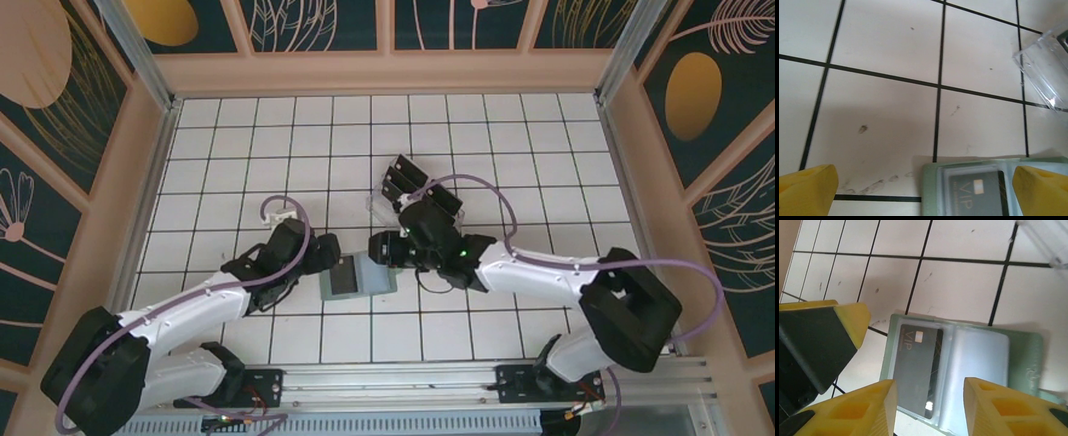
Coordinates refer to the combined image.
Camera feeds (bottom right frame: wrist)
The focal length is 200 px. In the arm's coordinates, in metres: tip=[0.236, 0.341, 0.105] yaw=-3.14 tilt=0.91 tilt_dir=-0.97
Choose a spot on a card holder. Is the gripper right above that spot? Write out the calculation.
Card holder: pixel (966, 366)
Where the gripper would land: (998, 377)
Gap right in the picture ≈ -0.028 m
Gap up in the picture ≈ 0.009 m
Picture right, in the arm's axes = (cos(yaw), sin(yaw)) = (cos(-3.14), sin(-3.14)) = (-1.000, -0.002)
Picture up, in the arm's axes = (-sin(yaw), cos(yaw)) = (0.002, -1.000)
Move = gap right · picture right + gap up · picture up = -0.028 · (-1.000, -0.002) + 0.009 · (0.002, -1.000) = (0.028, -0.009) m
Goal = tip + move = (0.236, 0.341) + (0.028, -0.009) = (0.264, 0.332) m
Length of the move = √(0.028² + (-0.009)²) = 0.029 m
Lined up (within 0.02 m)? 0.029 ≥ 0.02, so no
